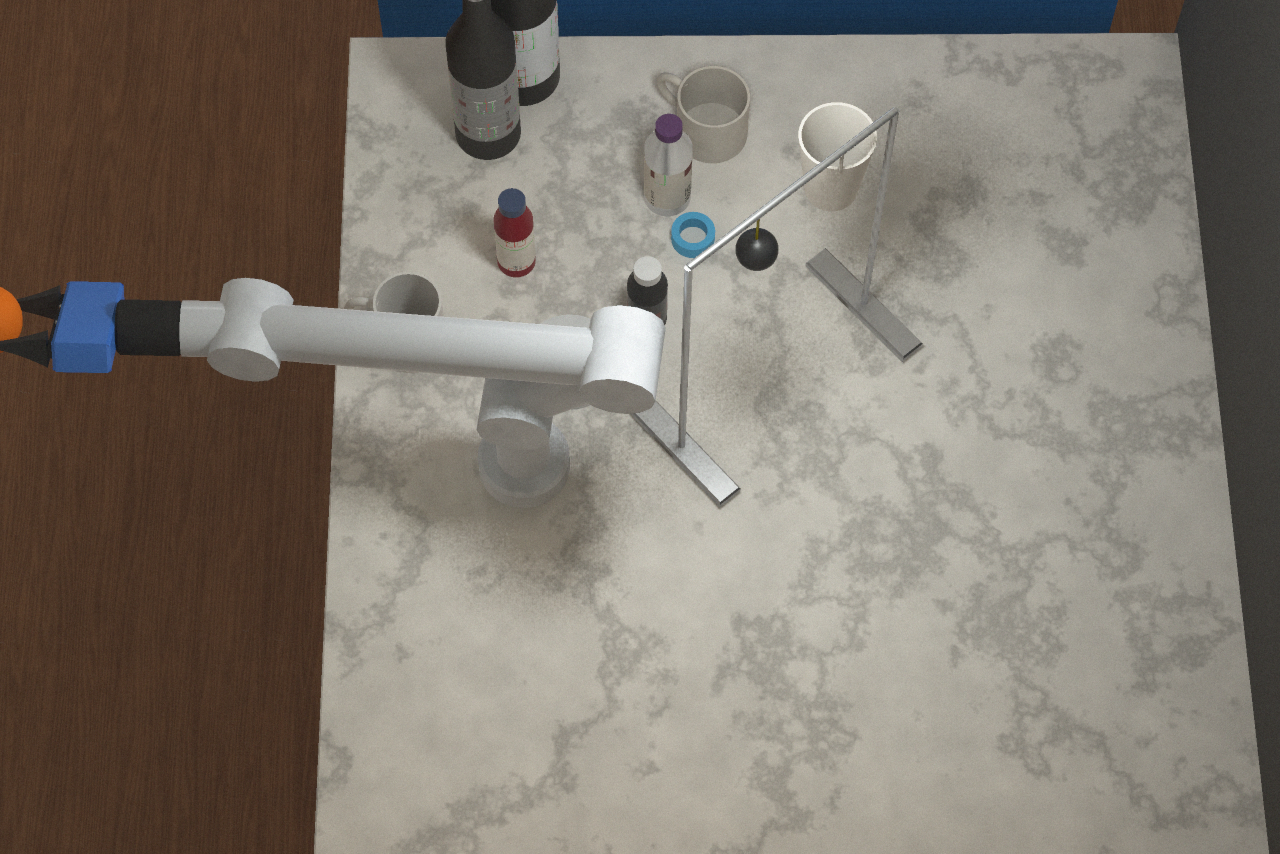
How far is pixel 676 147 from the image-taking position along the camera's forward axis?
2989 mm

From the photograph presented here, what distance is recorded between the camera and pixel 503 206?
116.10 inches

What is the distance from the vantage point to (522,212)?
2.96 metres

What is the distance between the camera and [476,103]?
3023mm

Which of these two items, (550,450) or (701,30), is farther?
(701,30)

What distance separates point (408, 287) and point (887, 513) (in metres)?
0.58

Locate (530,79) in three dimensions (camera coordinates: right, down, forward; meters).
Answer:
(-0.125, -0.397, 3.114)

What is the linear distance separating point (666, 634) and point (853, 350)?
0.40 meters

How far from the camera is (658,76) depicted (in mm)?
3116

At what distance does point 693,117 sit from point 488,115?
255 millimetres

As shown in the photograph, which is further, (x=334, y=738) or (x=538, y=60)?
(x=538, y=60)

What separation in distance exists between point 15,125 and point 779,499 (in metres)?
1.68

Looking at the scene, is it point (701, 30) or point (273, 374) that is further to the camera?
point (701, 30)

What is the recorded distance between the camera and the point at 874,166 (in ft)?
10.26

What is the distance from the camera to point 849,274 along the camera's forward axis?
305.4cm

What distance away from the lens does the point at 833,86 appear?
3175mm

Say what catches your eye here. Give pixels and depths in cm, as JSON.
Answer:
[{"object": "bottle", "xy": [668, 167], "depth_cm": 300.3}, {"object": "mug", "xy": [711, 111], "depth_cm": 315.5}]

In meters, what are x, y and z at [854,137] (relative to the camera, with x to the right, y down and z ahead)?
(0.210, -0.283, 2.662)
